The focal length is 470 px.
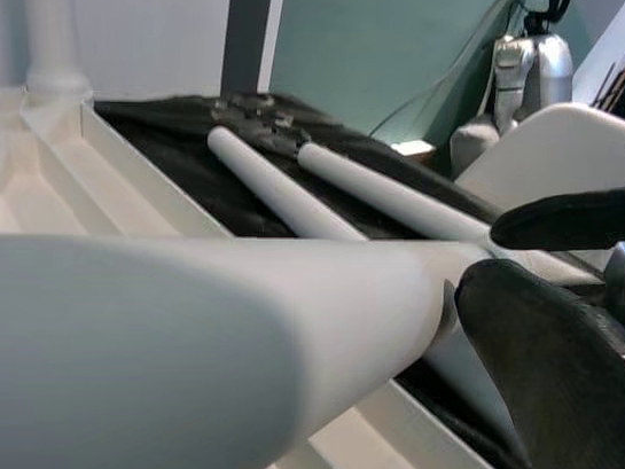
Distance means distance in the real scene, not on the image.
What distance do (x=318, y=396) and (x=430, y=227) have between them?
0.895ft

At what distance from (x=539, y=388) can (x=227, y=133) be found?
0.35m

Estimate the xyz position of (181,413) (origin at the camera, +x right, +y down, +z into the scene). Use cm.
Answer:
(-1.8, 2.4, 6.1)

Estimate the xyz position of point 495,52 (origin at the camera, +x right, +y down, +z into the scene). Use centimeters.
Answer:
(45.1, -44.9, 116.0)

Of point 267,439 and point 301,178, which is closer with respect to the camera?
point 267,439

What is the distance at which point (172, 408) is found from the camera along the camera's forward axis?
6.0 centimetres

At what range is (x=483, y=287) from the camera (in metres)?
0.09

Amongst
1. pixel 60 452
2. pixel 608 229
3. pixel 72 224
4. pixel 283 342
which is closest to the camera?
pixel 60 452

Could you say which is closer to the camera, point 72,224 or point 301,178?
point 72,224

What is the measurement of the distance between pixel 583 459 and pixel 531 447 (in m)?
0.01

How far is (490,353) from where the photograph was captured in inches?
3.36

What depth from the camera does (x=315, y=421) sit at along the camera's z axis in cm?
8.0

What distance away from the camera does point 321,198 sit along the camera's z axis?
37.8 centimetres

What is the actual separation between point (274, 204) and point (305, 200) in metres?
0.03

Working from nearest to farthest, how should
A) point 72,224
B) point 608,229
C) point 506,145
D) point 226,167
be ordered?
point 608,229
point 72,224
point 226,167
point 506,145

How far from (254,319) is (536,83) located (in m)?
1.28

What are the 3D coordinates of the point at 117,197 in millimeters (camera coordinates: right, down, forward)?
(-131, -24, 303)

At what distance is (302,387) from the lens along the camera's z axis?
7.4 cm

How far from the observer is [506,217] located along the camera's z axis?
19.4cm

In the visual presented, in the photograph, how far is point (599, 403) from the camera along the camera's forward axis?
61 mm

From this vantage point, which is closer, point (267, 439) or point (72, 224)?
point (267, 439)

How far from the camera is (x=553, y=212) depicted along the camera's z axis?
7.31 inches
